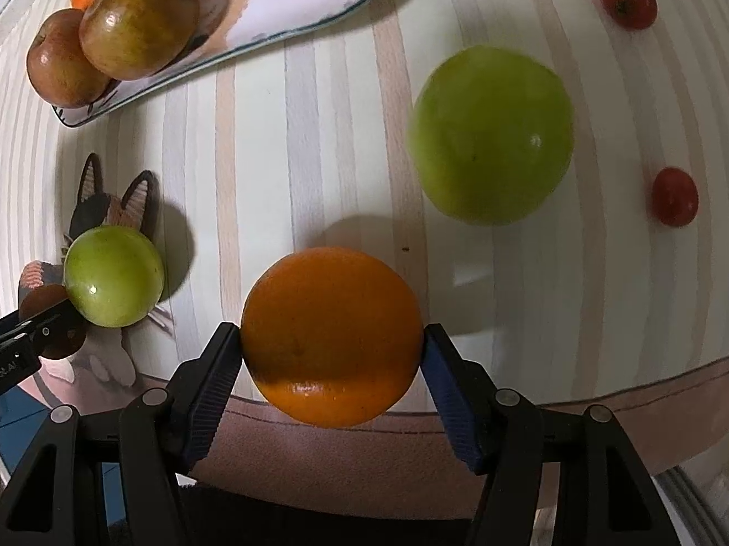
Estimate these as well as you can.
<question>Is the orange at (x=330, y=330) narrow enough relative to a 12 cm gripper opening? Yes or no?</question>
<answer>Yes.</answer>
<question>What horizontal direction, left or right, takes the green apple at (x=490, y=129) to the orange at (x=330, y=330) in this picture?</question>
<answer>Left.</answer>
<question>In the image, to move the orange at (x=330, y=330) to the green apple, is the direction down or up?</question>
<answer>Up.</answer>
